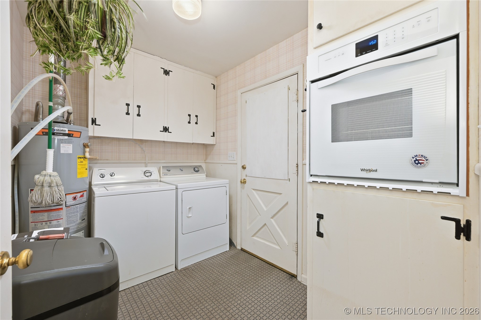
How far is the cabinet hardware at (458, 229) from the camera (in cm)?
69.0
